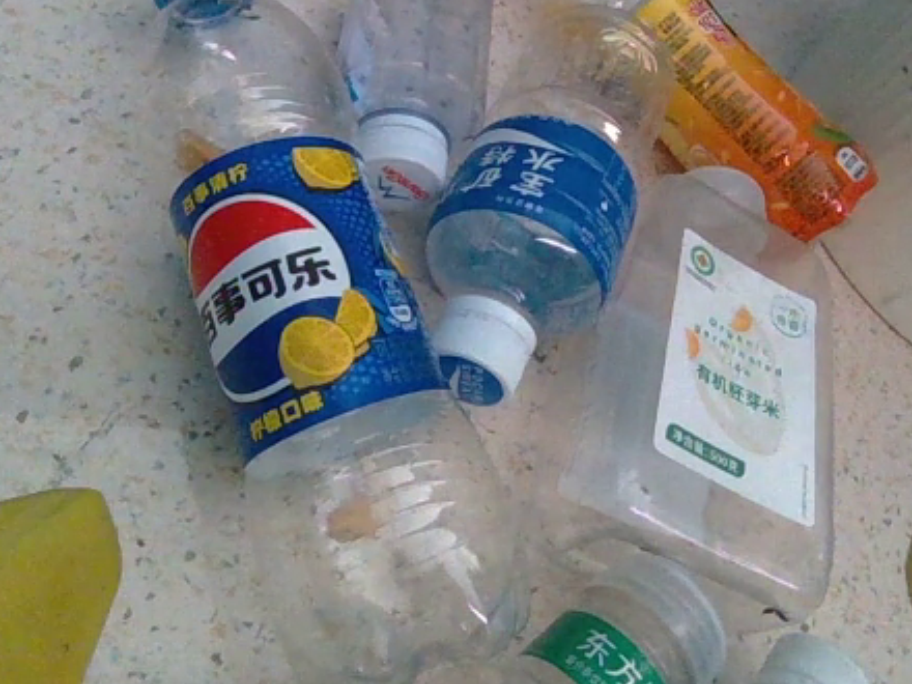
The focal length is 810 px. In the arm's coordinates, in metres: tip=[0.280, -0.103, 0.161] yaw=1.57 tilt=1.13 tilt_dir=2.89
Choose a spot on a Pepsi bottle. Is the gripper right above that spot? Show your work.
Pepsi bottle: pixel (282, 303)
Spot straight below the gripper: (233, 664)
Offset right in the picture ≈ -0.014 m (measured parallel to the ground, though from here the point appears right of the landing spot)
Offset up in the picture ≈ 0.073 m
Picture right, in the arm's axes = (cos(yaw), sin(yaw)) = (cos(1.57), sin(1.57)) = (0.001, 1.000)
Picture up, in the arm's axes = (-sin(yaw), cos(yaw)) = (-1.000, 0.001)
Move = offset right * picture right + offset up * picture up = -0.014 * (0.001, 1.000) + 0.073 * (-1.000, 0.001) = (-0.073, -0.014) m
Goal = tip + move = (0.280, -0.103) + (-0.073, -0.014) = (0.207, -0.117) m
Distance to move = sqrt((-0.073)^2 + (-0.014)^2) = 0.074 m
Lined up (within 0.02 m)? 0.074 >= 0.02, so no
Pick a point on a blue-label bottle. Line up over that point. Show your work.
Blue-label bottle: pixel (531, 210)
Spot straight below the gripper: (233, 664)
Offset right in the picture ≈ 0.052 m
Offset up in the picture ≈ 0.120 m
Picture right, in the arm's axes = (cos(yaw), sin(yaw)) = (cos(1.57), sin(1.57)) = (0.001, 1.000)
Picture up, in the arm's axes = (-sin(yaw), cos(yaw)) = (-1.000, 0.001)
Move = offset right * picture right + offset up * picture up = 0.052 * (0.001, 1.000) + 0.120 * (-1.000, 0.001) = (-0.120, 0.052) m
Goal = tip + move = (0.280, -0.103) + (-0.120, 0.052) = (0.160, -0.051) m
Distance to move = sqrt((-0.120)^2 + 0.052^2) = 0.131 m
Lined up already (within 0.02 m)? 0.131 >= 0.02, so no
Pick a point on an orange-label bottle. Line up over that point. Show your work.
Orange-label bottle: pixel (749, 106)
Spot straight below the gripper: (233, 664)
Offset right in the picture ≈ 0.161 m
Offset up in the picture ≈ 0.215 m
Picture right, in the arm's axes = (cos(yaw), sin(yaw)) = (cos(1.57), sin(1.57)) = (0.001, 1.000)
Picture up, in the arm's axes = (-sin(yaw), cos(yaw)) = (-1.000, 0.001)
Move = offset right * picture right + offset up * picture up = 0.161 * (0.001, 1.000) + 0.215 * (-1.000, 0.001) = (-0.215, 0.161) m
Goal = tip + move = (0.280, -0.103) + (-0.215, 0.161) = (0.065, 0.058) m
Distance to move = sqrt((-0.215)^2 + 0.161^2) = 0.269 m
Lined up already (within 0.02 m)? 0.269 >= 0.02, so no
